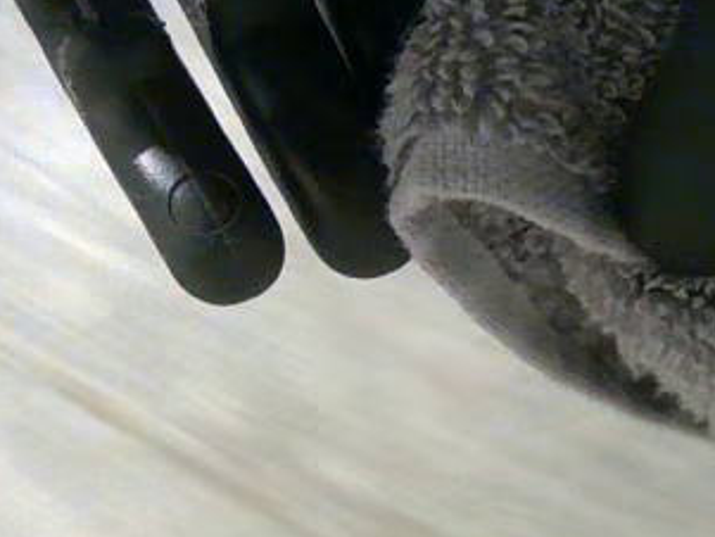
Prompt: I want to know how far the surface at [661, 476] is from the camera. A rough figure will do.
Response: Approximately 25 inches.

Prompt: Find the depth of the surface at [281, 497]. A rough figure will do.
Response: Approximately 26 inches.

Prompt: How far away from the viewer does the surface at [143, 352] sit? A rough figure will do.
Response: Approximately 30 inches.

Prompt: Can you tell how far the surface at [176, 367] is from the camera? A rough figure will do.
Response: Approximately 29 inches.

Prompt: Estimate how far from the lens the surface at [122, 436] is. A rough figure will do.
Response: Approximately 28 inches.

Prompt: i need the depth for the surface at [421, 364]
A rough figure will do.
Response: Approximately 28 inches.

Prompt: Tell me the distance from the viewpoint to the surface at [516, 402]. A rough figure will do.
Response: Approximately 27 inches.

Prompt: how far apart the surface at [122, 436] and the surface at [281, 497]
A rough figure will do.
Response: Approximately 5 inches.

